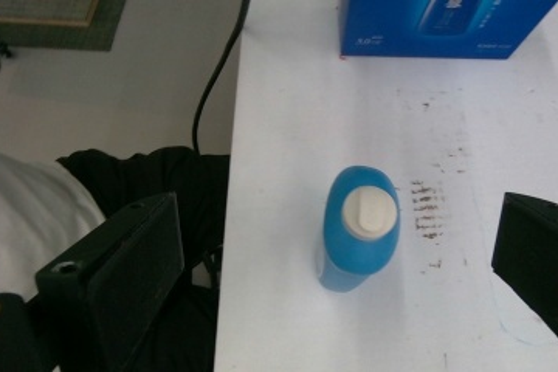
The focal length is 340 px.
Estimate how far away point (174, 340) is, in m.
0.437
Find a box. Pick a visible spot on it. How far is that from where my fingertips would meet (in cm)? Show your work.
Where the fingertips would meet: pixel (332, 205), depth ≈ 11.2 cm
Box: pixel (450, 28), depth ≈ 43.1 cm
Ahead = object depth - fingertip depth = 43.1 - 11.2 = 31.9 cm
Right of the fingertips ≈ 17.7 cm
Down from the fingertips ≈ -20.9 cm
Total distance = √(ahead² + right² + down²) = √(31.9² + 17.7² + (-20.9)²) = 42.0 cm
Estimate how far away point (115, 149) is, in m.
1.140
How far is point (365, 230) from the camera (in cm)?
19.5
